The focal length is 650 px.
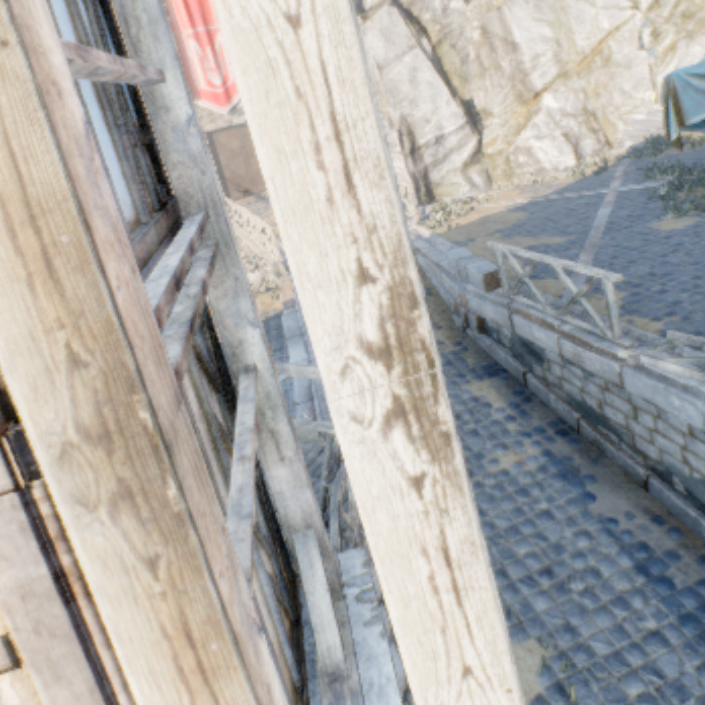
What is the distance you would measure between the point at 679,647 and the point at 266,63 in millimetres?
8570

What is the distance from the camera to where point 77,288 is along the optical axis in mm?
1246

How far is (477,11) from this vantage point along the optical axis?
110 feet

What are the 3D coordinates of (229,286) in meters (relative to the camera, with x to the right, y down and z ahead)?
(-0.78, -0.44, 4.07)

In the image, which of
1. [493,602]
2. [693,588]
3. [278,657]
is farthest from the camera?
[693,588]

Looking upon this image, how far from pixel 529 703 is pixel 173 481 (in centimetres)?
752

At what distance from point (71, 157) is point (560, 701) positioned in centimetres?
811

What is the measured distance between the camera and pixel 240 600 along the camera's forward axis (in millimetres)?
1718

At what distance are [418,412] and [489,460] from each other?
31.6 feet

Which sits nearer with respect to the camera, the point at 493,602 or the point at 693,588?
the point at 493,602

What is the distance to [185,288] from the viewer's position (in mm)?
2967

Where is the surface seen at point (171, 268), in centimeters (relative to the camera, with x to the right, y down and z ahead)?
(-70, -34, 246)

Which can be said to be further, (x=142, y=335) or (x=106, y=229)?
(x=142, y=335)

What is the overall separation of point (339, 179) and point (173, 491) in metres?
0.75

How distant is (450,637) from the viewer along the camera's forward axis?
167 cm

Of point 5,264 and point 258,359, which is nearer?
point 5,264

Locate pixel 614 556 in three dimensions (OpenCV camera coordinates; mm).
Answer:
(3305, 2470, 8991)

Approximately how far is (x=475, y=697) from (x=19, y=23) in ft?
5.88

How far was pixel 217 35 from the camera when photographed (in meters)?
31.7

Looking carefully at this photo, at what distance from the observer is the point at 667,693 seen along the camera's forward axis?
7600 mm

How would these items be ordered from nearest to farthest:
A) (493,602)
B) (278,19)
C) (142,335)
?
(278,19), (142,335), (493,602)

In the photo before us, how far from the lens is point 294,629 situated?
4.85 meters

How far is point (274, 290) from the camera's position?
16420 mm
